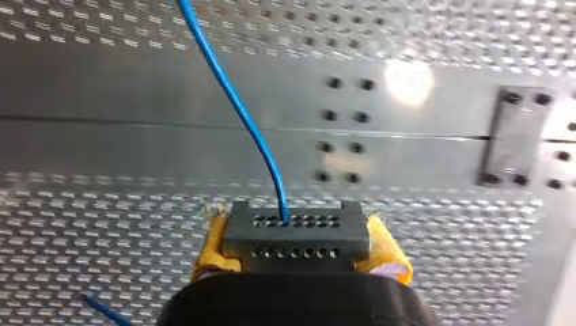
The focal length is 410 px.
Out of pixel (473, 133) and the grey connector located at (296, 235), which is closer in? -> grey connector located at (296, 235)
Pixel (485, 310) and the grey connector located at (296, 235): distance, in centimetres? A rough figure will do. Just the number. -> 43
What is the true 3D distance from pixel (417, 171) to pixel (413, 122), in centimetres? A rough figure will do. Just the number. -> 5
